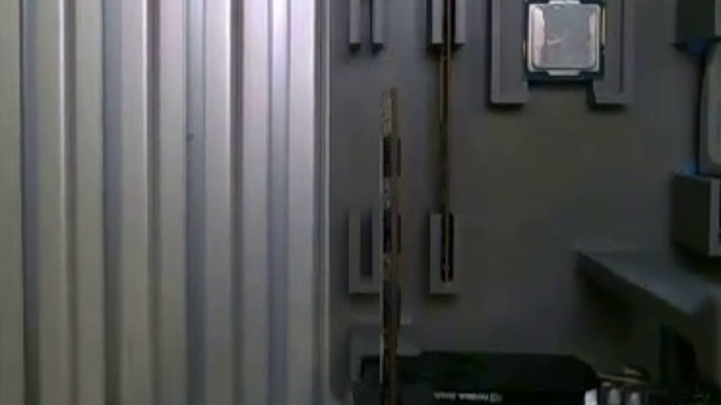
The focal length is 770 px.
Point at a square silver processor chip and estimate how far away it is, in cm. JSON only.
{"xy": [563, 26], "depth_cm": 33.9}
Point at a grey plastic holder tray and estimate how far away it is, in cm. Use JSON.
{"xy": [559, 167], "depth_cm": 35.5}
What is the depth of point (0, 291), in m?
0.36
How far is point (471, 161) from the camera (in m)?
0.35
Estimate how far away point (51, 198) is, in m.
0.36
